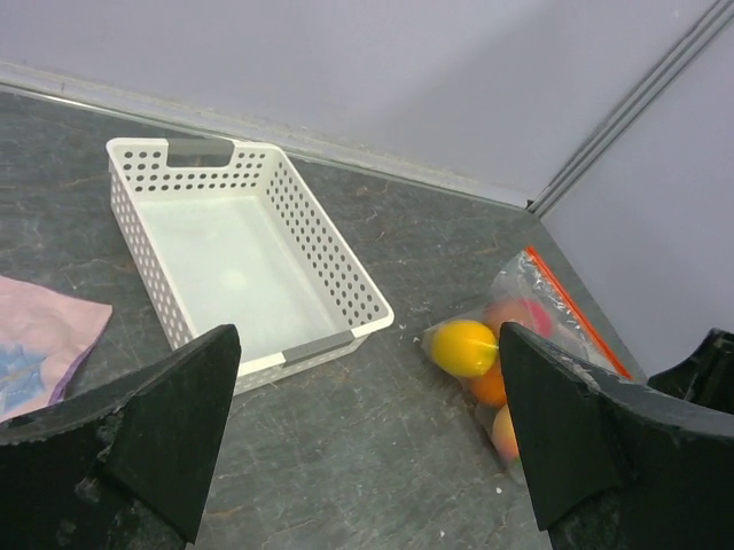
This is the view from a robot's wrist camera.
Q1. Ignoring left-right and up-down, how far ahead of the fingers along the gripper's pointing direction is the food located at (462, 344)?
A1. Close to 7.3 inches.

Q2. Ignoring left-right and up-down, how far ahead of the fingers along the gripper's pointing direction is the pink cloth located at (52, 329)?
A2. Close to 5.0 inches.

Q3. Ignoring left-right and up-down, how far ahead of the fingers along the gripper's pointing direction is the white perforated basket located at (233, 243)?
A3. Close to 11.9 inches.

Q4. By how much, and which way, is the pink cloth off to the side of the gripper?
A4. Maybe 10.7 inches left.

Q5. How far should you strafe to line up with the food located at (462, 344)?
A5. Approximately 4.2 inches right.

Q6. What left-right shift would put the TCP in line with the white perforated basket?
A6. 6.6 inches left to line up with the white perforated basket.

